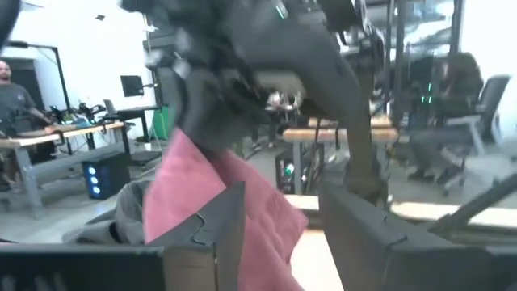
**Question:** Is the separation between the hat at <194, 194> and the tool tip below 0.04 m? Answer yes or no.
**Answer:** No

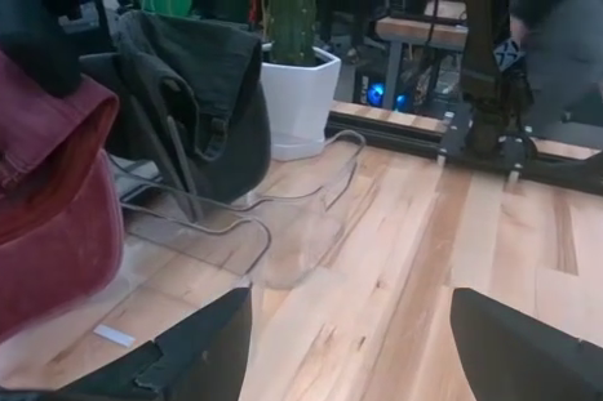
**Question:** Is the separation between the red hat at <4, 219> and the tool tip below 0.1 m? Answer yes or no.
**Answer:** No

